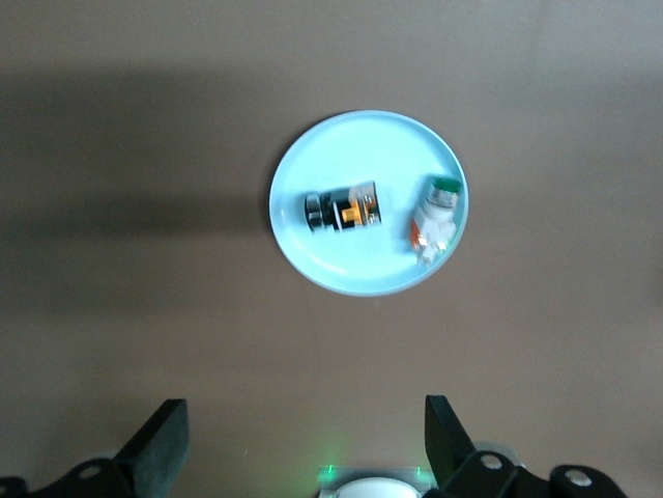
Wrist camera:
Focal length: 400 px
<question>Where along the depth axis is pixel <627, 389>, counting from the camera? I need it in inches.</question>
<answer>20.1</answer>
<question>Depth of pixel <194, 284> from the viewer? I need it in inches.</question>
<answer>17.3</answer>
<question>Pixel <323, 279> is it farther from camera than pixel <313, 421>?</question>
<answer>Nope.</answer>
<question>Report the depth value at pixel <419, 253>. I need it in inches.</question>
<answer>15.3</answer>
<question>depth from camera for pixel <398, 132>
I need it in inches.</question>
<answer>13.8</answer>
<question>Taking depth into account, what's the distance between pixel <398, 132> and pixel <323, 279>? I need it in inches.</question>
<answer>6.5</answer>
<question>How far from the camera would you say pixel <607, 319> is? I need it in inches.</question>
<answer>17.9</answer>
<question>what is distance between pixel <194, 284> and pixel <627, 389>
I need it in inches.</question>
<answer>21.7</answer>
